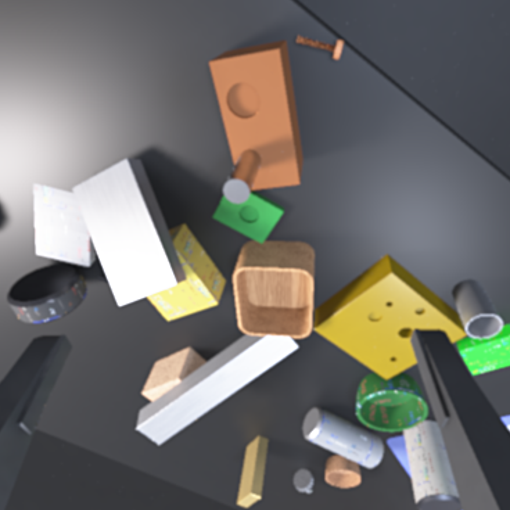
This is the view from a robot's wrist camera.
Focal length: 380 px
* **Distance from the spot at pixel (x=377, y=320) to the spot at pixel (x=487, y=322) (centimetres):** 12.4cm
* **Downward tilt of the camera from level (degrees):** 54°
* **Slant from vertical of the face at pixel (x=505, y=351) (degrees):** 90°
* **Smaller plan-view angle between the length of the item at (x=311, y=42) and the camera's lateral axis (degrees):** 10°
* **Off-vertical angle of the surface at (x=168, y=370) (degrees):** 0°
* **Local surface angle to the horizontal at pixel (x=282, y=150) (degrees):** 0°
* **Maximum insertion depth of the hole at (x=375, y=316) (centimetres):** 0.4cm
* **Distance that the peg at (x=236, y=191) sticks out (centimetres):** 6.5cm
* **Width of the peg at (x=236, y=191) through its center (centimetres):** 2.0cm
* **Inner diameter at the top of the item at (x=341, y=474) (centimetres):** 6.2cm
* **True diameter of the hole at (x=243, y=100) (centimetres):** 2.8cm
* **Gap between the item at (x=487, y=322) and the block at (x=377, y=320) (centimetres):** 1.1cm
